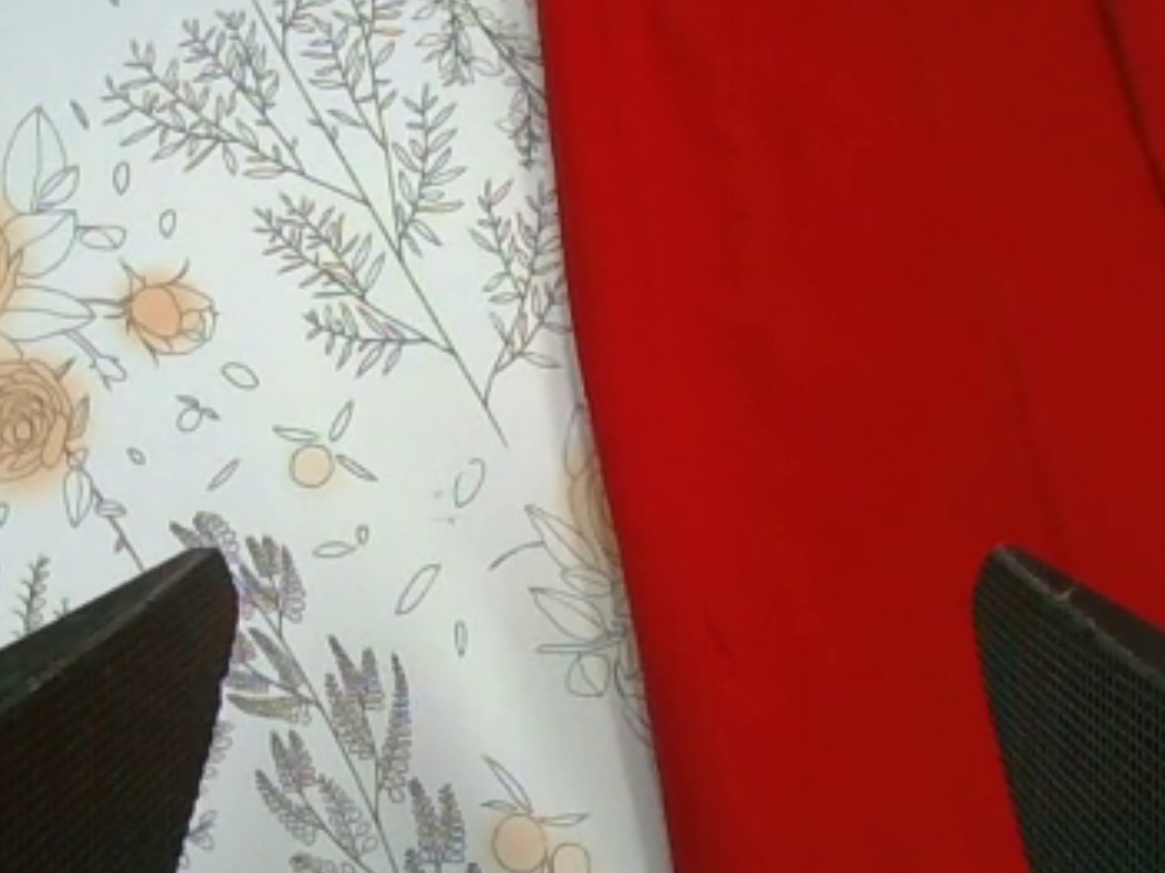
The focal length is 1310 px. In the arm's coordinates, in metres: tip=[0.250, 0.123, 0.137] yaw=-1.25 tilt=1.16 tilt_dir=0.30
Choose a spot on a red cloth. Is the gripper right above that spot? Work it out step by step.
Red cloth: at (1063, 180)
Going straight down, the gripper lands at: (569, 675)
Offset right in the picture ≈ 0.111 m
Offset up in the picture ≈ 0.111 m
Picture right, in the arm's axes = (cos(yaw), sin(yaw)) = (cos(-1.25), sin(-1.25)) = (0.315, -0.949)
Picture up, in the arm's axes = (-sin(yaw), cos(yaw)) = (0.949, 0.315)
Move = offset right * picture right + offset up * picture up = 0.111 * (0.315, -0.949) + 0.111 * (0.949, 0.315) = (0.140, -0.070) m
Target = tip + move = (0.250, 0.123) + (0.140, -0.070) = (0.390, 0.053) m
Length of the move = sqrt(0.140^2 + (-0.070)^2) = 0.157 m
Lined up (within 0.02 m)? 0.157 >= 0.02, so no
